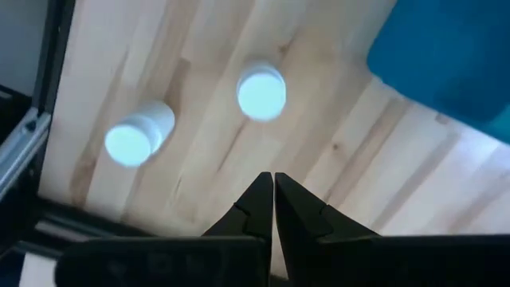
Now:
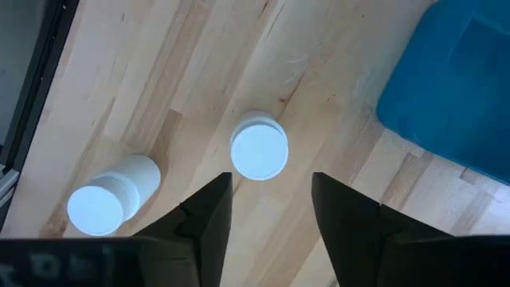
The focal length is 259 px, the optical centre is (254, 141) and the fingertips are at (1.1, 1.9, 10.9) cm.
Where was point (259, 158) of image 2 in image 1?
[262, 102]
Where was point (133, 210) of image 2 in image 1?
[157, 145]
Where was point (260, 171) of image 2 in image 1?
[262, 112]
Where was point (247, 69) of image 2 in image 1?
[249, 21]
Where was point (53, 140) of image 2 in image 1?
[77, 88]
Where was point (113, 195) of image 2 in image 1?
[142, 133]
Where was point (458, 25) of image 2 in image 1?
out of view
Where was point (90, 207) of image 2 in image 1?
[124, 143]
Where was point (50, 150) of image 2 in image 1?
[75, 96]
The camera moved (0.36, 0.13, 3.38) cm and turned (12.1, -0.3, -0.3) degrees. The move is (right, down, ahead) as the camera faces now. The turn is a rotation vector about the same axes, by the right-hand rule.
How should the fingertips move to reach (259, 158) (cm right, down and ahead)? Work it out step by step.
Same point in image 1: (262, 102)
Lens distortion: small
Corrected for the turn = (262, 102) rotated by (-12.1, 0.3, 0.3) degrees = (263, 157)
Shift in x = 263 - 259 = 4 px, too small to triangulate
Depth by eye ≈ 15.2 cm
Right of the camera = (x - centre x) · depth / focal length = (259 - 254) · 15.2 / 259 = 0.3 cm
Down from the camera = (y - centre y) · depth / focal length = (158 - 141) · 15.2 / 259 = 1.0 cm
From the fingertips = (right, down, depth) - fingertips = (0.3, 1.0, 15.2) - (1.1, 1.9, 10.9) = (-0.8, -0.9, 4.3) cm
Between the fingers? no
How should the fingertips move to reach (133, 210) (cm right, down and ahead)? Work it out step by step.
Same point in image 1: (157, 145)
Lens distortion: small
Corrected for the turn = (157, 145) rotated by (-12.1, 0.3, 0.3) degrees = (156, 200)
Shift in x = 156 - 133 = 23 px
Pixels from centre = 156 - 254 = -98 px
Depth = (focal length · move right - pixels from centre · move ahead) / shift = (259 · 0.36 - (-98) · 3.38) / 23 = (93.24 - (-331.24)) / 23 = 424.48 / 23 = 18.5 cm
Right of the camera = (x - centre x) · depth / focal length = (133 - 254) · 18.5 / 259 = -8.6 cm
Down from the camera = (y - centre y) · depth / focal length = (210 - 141) · 18.5 / 259 = 4.9 cm
From the fingertips = (right, down, depth) - fingertips = (-8.6, 4.9, 18.5) - (1.1, 1.9, 10.9) = (-9.7, 3.0, 7.6) cm
Between the fingers? no
